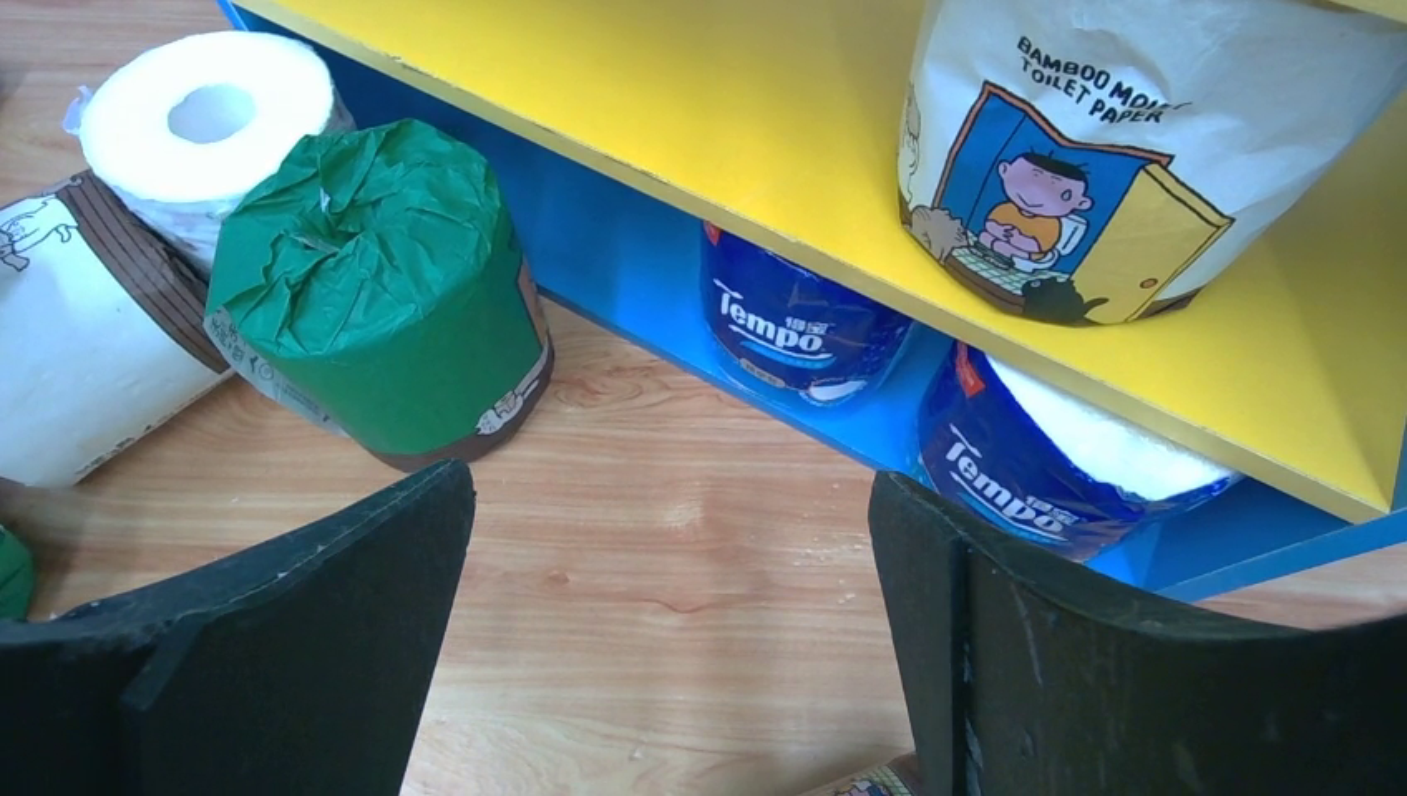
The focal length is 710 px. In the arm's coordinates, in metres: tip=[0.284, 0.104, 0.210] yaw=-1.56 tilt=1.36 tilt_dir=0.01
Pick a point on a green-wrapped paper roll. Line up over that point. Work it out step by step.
Green-wrapped paper roll: pixel (374, 291)
Going straight down, the gripper lands at: (691, 634)
Offset right in the image ≈ -0.115 m
Offset up in the image ≈ 0.102 m
Image right, in the arm's axes = (cos(yaw), sin(yaw)) = (cos(-1.56), sin(-1.56)) = (0.011, -1.000)
Image up, in the arm's axes = (-sin(yaw), cos(yaw)) = (1.000, 0.011)
Move = offset right * image right + offset up * image up = -0.115 * (0.011, -1.000) + 0.102 * (1.000, 0.011) = (0.101, 0.116) m
Goal = tip + move = (0.284, 0.104) + (0.101, 0.116) = (0.385, 0.220) m
Length of the move = sqrt(0.101^2 + 0.116^2) = 0.154 m
Lined up to begin with (within 0.02 m)? 0.154 >= 0.02, so no
